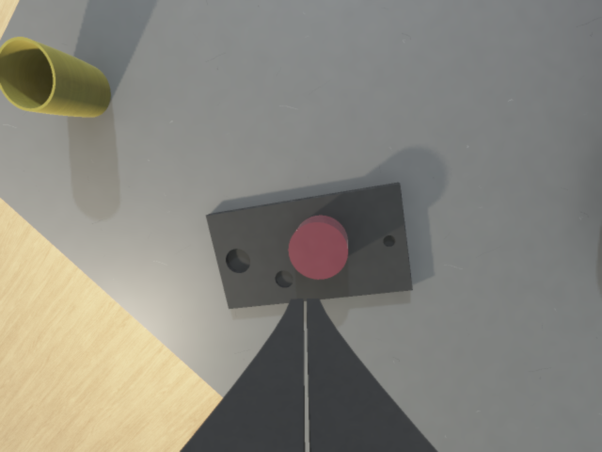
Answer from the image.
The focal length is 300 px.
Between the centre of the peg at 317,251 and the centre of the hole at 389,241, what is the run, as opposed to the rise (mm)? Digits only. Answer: 51
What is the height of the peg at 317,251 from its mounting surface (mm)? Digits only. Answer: 25
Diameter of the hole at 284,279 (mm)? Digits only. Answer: 15
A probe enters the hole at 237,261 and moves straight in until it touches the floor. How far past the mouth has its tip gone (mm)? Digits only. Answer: 5
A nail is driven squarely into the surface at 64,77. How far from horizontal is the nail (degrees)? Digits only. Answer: 1
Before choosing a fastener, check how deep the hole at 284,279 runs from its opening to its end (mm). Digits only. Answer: 3
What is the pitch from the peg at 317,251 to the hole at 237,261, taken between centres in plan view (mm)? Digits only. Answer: 70
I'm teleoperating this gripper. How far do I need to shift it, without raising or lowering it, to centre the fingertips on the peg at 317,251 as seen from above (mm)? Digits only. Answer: 9
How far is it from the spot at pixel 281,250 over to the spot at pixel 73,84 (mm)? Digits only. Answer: 184
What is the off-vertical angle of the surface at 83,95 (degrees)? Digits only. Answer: 2
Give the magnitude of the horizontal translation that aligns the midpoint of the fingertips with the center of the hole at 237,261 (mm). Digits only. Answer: 77
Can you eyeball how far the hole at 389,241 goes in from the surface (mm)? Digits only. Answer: 3
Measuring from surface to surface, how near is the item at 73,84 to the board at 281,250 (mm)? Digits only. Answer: 115
